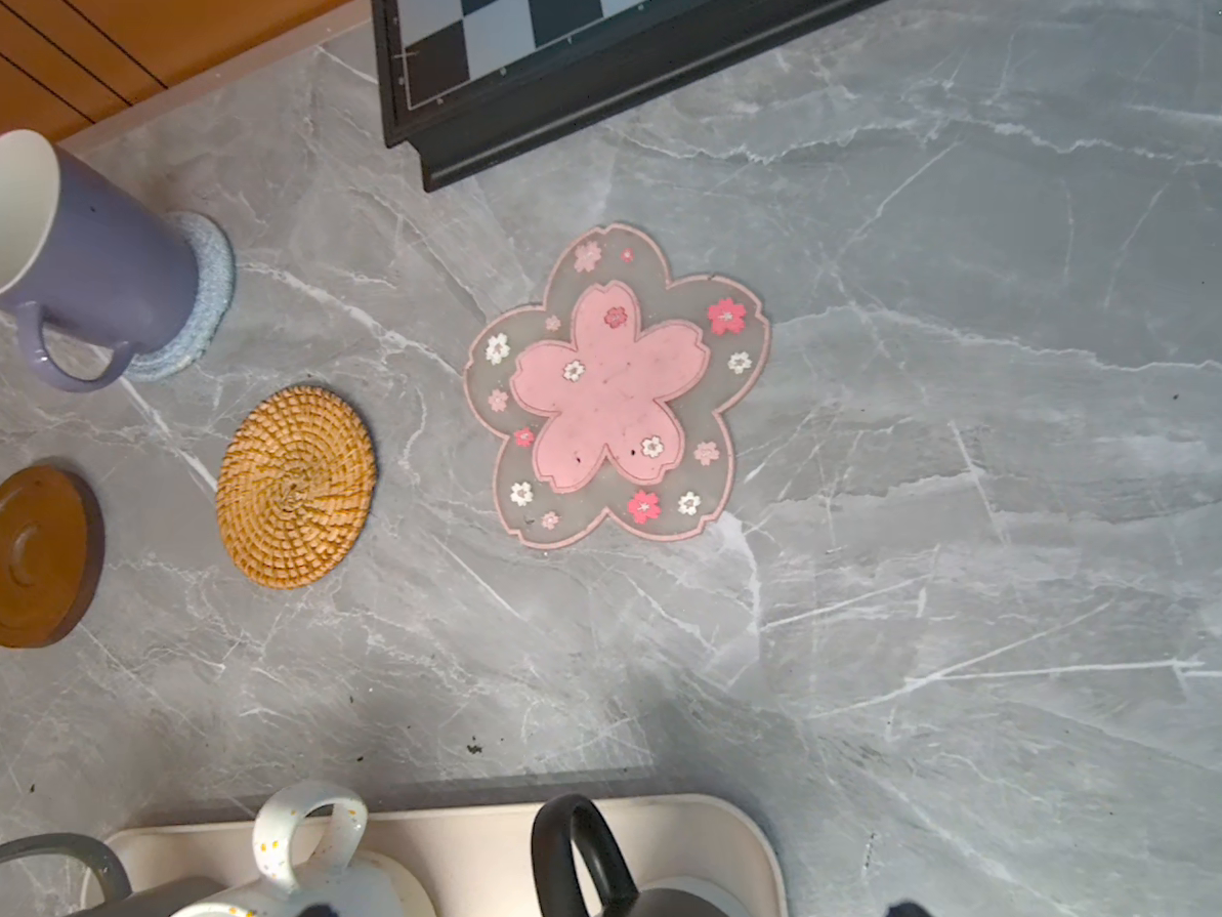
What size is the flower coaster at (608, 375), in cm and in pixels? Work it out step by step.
True size ~ 14.8 cm
Opposite edges: (566, 545), (650, 238)
Apparent size = sqrt((650 - 566)**2 + (545 - 238)**2) = 318 px
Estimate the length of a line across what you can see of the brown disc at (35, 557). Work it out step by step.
True size ~ 10.8 cm
Opposite edges: (29, 646), (42, 465)
Apparent size = sqrt((42 - 29)**2 + (646 - 465)**2) = 181 px
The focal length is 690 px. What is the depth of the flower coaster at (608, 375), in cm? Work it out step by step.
Depth = focal length * true size / apparent size = 690 * 14.8 / 318 = 32.1 cm
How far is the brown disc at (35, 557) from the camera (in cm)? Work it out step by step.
Depth = focal length * true size / apparent size = 690 * 10.8 / 181 = 41.2 cm
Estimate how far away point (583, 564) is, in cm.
32.9
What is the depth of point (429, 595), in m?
0.353
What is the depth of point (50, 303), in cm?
36.2
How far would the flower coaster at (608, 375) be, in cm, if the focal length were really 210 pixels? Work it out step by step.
Depth = focal length * true size / apparent size = 210 * 14.8 / 318 = 9.8 cm
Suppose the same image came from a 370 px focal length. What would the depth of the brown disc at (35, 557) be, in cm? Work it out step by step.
Depth = focal length * true size / apparent size = 370 * 10.8 / 181 = 22.1 cm
